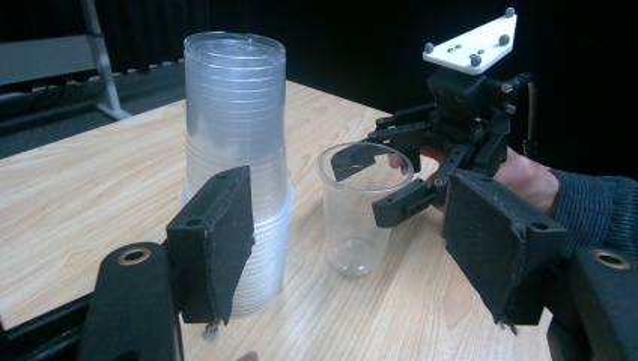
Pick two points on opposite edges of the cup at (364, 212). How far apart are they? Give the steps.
Physical size ≈ 10.8 cm
Endpoints: (364, 143), (364, 273)
Size in pixels = 273 − 143 = 130 px
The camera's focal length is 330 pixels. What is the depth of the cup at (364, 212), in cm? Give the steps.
Depth = focal length × physical size ÷ size in pixels = 330 × 10.8 ÷ 130 = 27.4 cm
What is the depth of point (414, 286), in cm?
28.4
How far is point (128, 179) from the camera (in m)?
0.36
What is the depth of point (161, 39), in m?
2.25
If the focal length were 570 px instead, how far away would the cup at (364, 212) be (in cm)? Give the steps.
Depth = focal length × physical size ÷ size in pixels = 570 × 10.8 ÷ 130 = 47.4 cm
